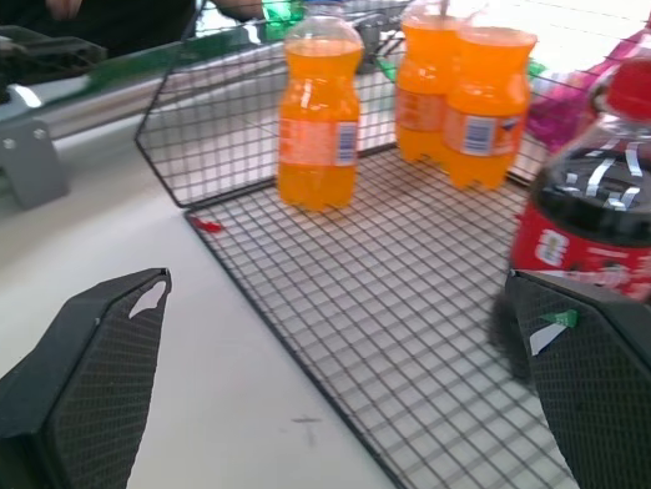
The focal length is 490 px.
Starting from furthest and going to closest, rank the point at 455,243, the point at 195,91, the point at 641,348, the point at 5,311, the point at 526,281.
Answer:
the point at 195,91, the point at 455,243, the point at 5,311, the point at 526,281, the point at 641,348

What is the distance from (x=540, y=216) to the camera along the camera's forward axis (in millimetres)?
219

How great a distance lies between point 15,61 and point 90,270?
0.158m

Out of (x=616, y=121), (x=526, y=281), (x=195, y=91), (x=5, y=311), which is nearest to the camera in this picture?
(x=526, y=281)

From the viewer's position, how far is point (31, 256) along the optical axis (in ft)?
1.143

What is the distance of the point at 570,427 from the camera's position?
0.082m

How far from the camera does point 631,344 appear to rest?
0.228 feet

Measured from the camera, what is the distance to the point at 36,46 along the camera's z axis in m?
0.343

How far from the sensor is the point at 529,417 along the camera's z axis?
0.814 ft

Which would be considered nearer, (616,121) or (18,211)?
(616,121)

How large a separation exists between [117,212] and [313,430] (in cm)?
25.5

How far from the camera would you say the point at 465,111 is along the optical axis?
377mm

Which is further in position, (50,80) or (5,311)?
(50,80)

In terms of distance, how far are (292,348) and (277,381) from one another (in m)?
0.023

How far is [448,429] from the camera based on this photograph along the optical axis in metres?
0.241

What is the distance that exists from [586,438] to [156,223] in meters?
0.353

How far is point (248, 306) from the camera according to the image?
308 millimetres

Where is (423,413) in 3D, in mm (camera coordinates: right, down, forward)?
(49, 85, 248)

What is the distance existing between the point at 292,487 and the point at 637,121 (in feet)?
0.672

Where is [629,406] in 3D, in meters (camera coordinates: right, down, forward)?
(0.041, 0.022, 0.068)

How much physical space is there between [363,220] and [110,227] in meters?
0.198

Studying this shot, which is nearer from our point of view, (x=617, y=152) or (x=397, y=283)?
(x=617, y=152)

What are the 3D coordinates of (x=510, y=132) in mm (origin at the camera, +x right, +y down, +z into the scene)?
(139, -84, 380)
